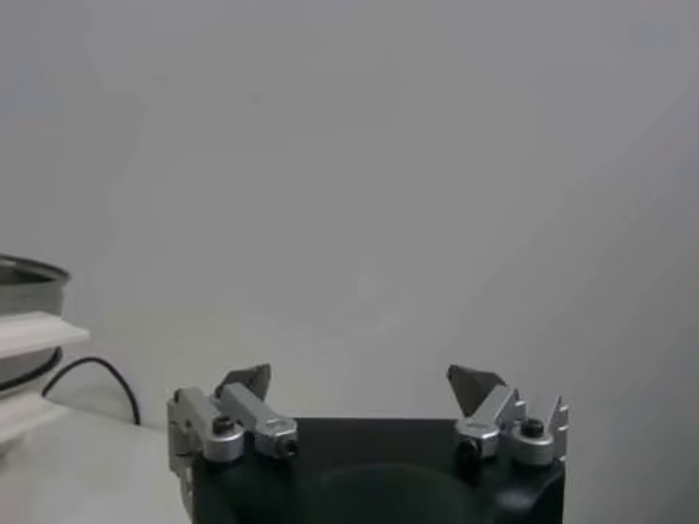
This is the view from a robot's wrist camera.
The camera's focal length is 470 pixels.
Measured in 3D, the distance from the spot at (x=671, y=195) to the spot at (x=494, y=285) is 8.1 inches.
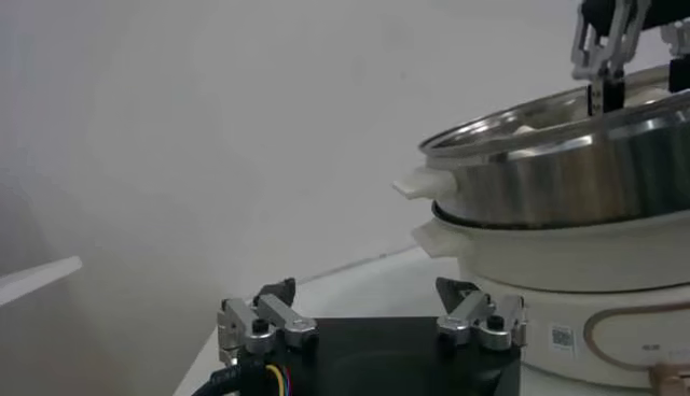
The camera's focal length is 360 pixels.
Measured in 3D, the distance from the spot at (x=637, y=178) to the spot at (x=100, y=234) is 32.2 inches.
